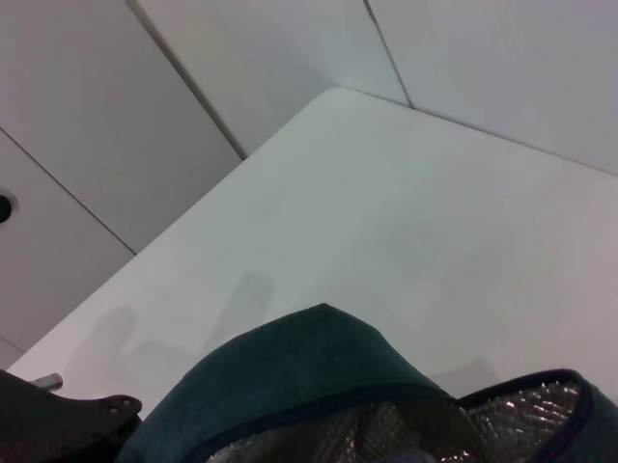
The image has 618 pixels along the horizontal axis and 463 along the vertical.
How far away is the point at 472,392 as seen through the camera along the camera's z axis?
40.4 centimetres

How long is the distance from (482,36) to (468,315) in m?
0.208

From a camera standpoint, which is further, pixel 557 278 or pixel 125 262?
pixel 125 262

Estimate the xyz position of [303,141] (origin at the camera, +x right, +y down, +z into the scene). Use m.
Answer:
(-0.015, -0.114, 0.721)

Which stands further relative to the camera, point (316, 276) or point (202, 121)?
point (202, 121)

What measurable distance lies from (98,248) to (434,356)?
3.266 feet

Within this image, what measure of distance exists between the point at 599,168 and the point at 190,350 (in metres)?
0.395

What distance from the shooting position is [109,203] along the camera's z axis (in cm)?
122.6

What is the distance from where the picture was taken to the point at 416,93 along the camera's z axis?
1.975 ft

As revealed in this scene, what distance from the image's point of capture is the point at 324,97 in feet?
2.486

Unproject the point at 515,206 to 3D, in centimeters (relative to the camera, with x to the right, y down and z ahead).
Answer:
(16.5, -2.2, 48.5)

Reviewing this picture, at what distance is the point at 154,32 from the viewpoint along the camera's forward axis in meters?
1.105

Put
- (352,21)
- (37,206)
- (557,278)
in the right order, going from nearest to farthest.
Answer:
1. (557,278)
2. (352,21)
3. (37,206)

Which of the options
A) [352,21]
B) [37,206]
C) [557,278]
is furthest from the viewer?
[37,206]

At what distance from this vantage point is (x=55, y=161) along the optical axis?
3.715 feet

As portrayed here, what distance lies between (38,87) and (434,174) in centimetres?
81.0

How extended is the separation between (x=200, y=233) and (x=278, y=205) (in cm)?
10.9

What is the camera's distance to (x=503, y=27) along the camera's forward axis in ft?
1.338

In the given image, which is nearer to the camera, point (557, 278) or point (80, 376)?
point (557, 278)

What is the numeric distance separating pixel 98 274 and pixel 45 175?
25.6 cm

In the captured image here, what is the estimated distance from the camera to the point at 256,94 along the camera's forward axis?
0.968 m

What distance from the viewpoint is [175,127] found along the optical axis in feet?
3.990

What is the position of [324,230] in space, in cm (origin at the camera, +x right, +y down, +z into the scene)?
(0.9, -0.3, 59.0)
